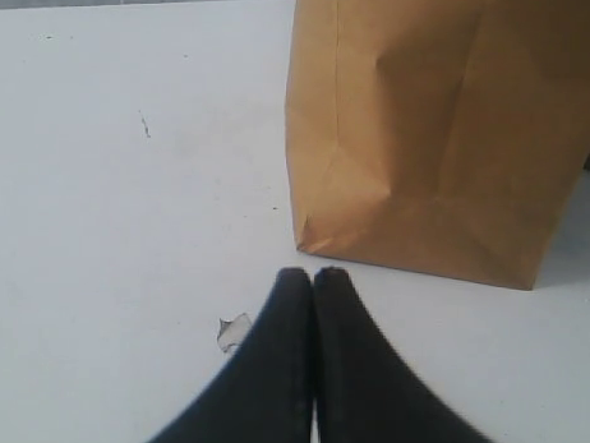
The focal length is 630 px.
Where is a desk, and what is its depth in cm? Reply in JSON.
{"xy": [49, 151], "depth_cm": 45.6}
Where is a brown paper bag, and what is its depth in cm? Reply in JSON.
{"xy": [456, 73], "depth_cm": 29.3}
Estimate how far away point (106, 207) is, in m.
0.407
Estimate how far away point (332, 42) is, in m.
0.314
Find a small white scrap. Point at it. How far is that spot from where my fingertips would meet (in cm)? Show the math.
Where the fingertips would meet: at (310, 313), depth ≈ 12.0 cm
Small white scrap: at (234, 330), depth ≈ 33.1 cm
Ahead = object depth - fingertip depth = 33.1 - 12.0 = 21.1 cm
Right of the fingertips ≈ -3.7 cm
Down from the fingertips ≈ 6.5 cm
Distance = √(ahead² + right² + down²) = √(21.1² + (-3.7)² + 6.5²) = 22.4 cm
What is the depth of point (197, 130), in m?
0.496
